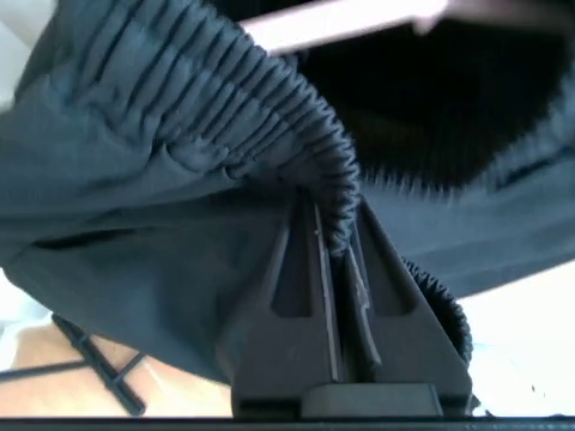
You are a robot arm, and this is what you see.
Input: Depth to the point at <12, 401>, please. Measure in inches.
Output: I'd estimate 46.4 in.
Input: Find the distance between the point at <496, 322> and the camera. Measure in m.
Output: 1.150 m from the camera.
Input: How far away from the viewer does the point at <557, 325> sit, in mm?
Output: 1135 mm or so.
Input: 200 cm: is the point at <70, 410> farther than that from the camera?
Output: Nope.
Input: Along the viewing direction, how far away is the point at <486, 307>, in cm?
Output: Maybe 116.4 cm.
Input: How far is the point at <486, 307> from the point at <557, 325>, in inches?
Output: Just about 8.3 in.
